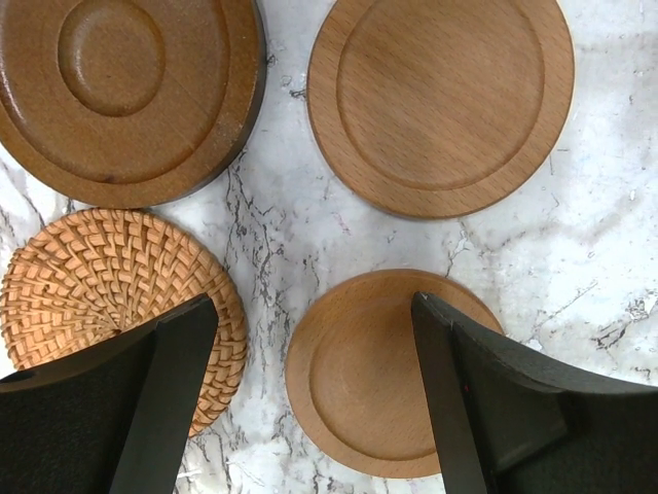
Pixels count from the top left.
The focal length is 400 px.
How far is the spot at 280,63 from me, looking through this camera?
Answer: 5.8 inches
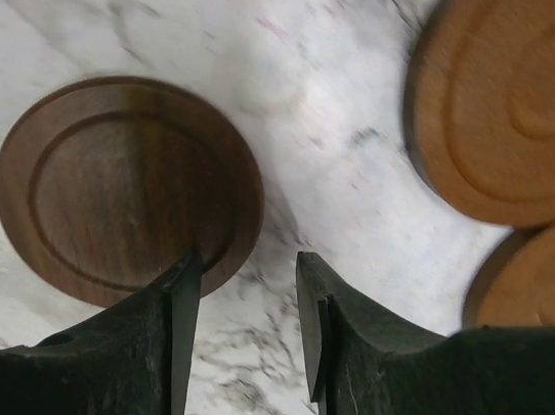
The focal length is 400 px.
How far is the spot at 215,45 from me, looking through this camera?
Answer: 4.9 inches
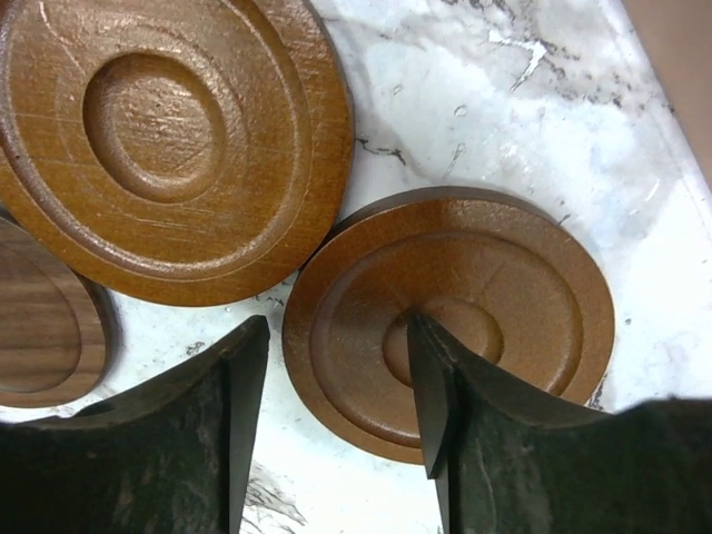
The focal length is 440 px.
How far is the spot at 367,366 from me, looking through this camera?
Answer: 6.1 inches
